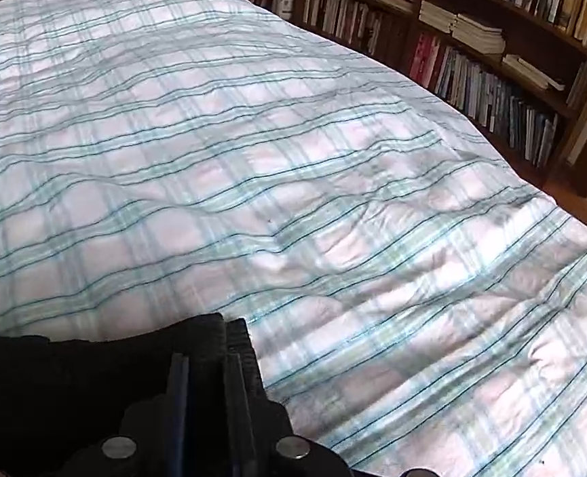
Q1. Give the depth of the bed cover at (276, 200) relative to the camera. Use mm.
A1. roughly 203 millimeters

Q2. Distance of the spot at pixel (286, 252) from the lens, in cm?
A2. roughly 18.3 centimeters

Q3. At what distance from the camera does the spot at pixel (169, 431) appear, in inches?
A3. roughly 2.9 inches

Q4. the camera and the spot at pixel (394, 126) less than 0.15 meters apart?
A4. no

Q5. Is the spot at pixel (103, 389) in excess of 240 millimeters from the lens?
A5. no

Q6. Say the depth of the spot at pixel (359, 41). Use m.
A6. roughly 2.019 meters

